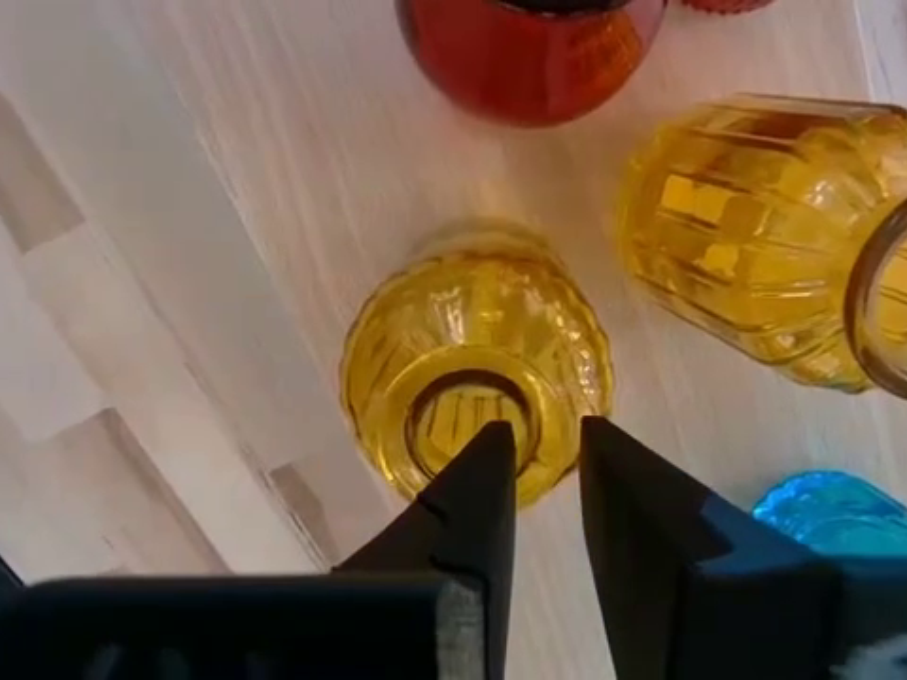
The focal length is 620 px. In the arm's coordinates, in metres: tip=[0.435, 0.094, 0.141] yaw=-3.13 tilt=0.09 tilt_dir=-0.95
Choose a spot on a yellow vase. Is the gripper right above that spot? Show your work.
Yellow vase: pixel (473, 369)
Going straight down, the gripper lands at: (545, 416)
Offset right in the picture ≈ -0.014 m
Offset up in the picture ≈ 0.010 m
Picture right, in the arm's axes = (cos(yaw), sin(yaw)) = (cos(-3.13), sin(-3.13)) = (-1.000, -0.012)
Picture up, in the arm's axes = (-sin(yaw), cos(yaw)) = (0.012, -1.000)
Move = offset right × picture right + offset up × picture up = -0.014 × (-1.000, -0.012) + 0.010 × (0.012, -1.000) = (0.014, -0.010) m
Target = tip + move = (0.435, 0.094) + (0.014, -0.010) = (0.449, 0.084) m
Length of the move = √(0.014² + (-0.010)²) = 0.017 m
Lined up (within 0.02 m)? 0.017 < 0.02, so yes
